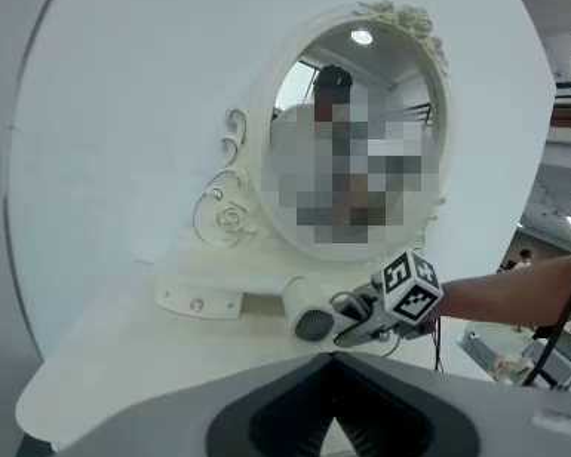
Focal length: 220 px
**I want to know how far pixel x=395, y=390 is from the camera. Use inches.**
~2.3 inches

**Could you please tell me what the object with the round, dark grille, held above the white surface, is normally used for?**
It looks like a hair dryer, which is normally used to dry hair by blowing warm air.

**How far from the camera would you say pixel x=304, y=67 is? Use inches.**
~18.9 inches

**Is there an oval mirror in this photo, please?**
Yes, there is.

**From pixel x=478, y=86, how far is pixel x=261, y=312? Use inches.**
~37.9 inches

**The dryer at x=309, y=316 is it farther from camera than pixel x=478, y=86? (yes/no)**
no

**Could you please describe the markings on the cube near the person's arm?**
The cube has black-and-white, blocky square patterns on its faces.

